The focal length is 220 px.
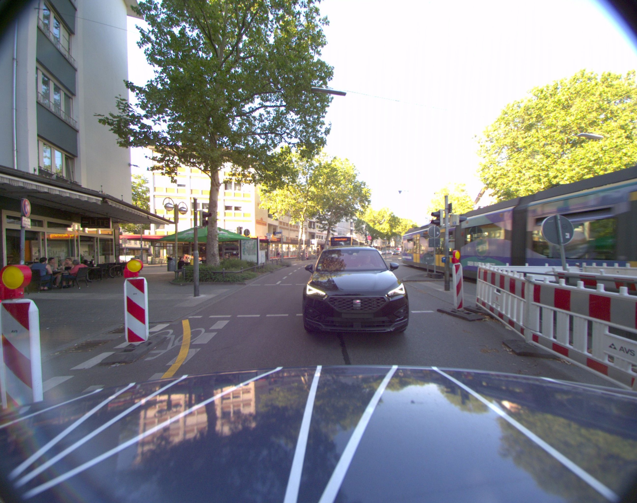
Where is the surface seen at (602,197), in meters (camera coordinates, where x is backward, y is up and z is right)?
(-5.13, 1.30, 6.50)

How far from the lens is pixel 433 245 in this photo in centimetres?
1101

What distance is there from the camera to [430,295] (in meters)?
7.75

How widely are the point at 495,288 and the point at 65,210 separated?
1647 centimetres

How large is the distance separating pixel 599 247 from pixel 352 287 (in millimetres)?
6076

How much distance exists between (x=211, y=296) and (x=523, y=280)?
890 centimetres

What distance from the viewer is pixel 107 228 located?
39.2 ft

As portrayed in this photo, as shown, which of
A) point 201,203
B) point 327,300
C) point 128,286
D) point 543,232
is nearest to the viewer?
point 327,300

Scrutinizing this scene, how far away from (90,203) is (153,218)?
582 centimetres

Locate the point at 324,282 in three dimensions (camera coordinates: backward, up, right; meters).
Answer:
(-4.19, -0.54, 0.09)

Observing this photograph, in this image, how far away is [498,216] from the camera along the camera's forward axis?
26.6ft

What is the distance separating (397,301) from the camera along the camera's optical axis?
356 cm

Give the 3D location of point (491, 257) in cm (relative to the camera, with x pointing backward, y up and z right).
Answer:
(-849, -15, 652)

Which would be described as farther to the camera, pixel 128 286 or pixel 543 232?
pixel 128 286

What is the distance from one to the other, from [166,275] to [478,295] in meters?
17.7

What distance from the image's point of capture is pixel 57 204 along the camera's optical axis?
907 cm

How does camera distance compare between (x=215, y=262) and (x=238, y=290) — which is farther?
(x=215, y=262)

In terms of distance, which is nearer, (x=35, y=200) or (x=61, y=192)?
(x=61, y=192)

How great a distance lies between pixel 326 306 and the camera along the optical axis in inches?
136

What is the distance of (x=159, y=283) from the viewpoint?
37.7 feet

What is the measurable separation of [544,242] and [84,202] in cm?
1327

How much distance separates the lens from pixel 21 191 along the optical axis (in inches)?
244

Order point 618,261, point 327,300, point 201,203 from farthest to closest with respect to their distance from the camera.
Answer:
point 201,203 → point 618,261 → point 327,300
